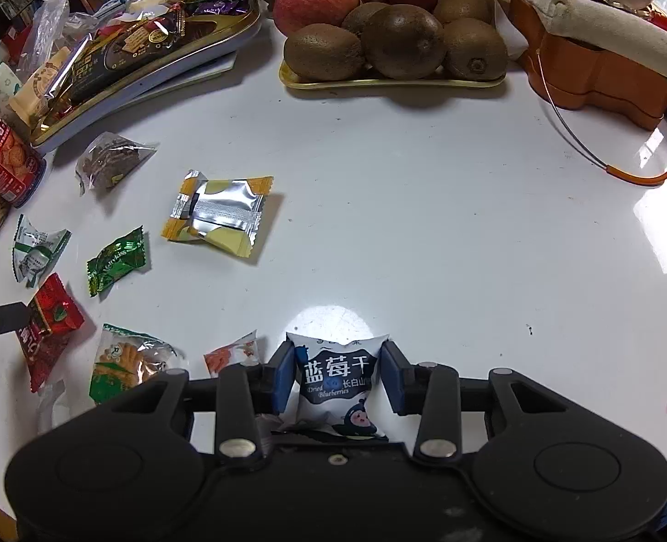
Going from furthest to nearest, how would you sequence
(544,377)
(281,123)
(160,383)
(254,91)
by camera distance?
(254,91), (281,123), (544,377), (160,383)

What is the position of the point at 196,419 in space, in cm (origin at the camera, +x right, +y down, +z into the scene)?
(-7.7, 8.4, 16.8)

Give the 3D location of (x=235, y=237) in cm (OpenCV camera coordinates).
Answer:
(-5.9, -2.0, 19.9)

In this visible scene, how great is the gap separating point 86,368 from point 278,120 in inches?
9.52

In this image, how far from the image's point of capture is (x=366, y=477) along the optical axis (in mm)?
50

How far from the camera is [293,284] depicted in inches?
7.70

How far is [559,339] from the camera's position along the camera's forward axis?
0.519 feet

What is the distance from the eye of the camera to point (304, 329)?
184mm

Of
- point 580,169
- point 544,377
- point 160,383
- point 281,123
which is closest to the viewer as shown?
point 160,383

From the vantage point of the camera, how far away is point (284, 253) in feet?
0.669

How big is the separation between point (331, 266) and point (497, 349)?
103 mm

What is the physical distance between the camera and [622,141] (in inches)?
7.75

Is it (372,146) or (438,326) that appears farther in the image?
(372,146)

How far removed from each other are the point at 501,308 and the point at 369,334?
0.074 m

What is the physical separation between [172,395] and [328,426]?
0.071m

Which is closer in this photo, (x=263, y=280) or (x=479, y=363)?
(x=479, y=363)

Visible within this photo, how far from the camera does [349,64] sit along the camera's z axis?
222 millimetres

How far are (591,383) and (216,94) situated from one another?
37.2cm

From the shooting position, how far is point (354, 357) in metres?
0.136

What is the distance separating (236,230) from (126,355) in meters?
0.102

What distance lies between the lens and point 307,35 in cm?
21.7

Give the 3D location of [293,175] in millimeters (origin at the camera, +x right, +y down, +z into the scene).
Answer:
(-27, -65, 226)

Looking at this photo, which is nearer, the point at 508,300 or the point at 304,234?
the point at 508,300
